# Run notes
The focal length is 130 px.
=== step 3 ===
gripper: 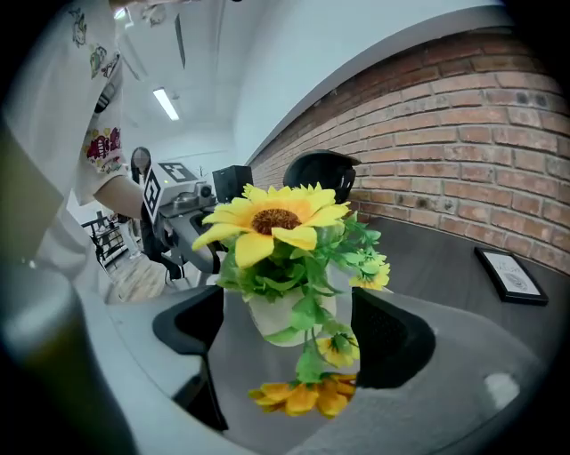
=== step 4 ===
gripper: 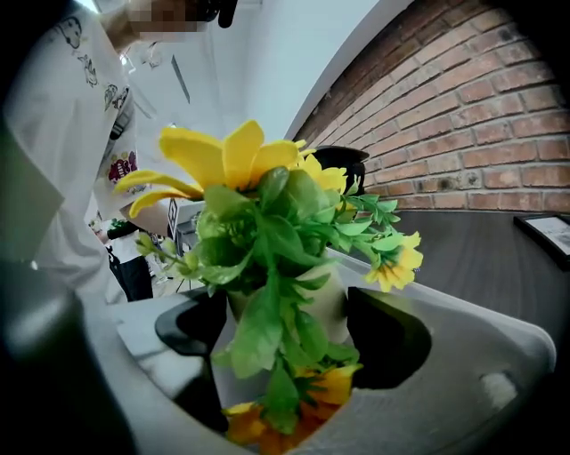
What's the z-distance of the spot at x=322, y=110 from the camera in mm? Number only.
653

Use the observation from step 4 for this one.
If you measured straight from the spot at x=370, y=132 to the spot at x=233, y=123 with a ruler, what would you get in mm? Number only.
3014

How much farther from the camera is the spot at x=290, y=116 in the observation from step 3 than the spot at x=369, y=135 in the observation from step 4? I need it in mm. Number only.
359

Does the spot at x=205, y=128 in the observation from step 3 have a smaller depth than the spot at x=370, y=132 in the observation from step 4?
no

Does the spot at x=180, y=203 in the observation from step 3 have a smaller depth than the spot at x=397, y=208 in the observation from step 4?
yes

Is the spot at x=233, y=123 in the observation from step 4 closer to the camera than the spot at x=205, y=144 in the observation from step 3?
yes

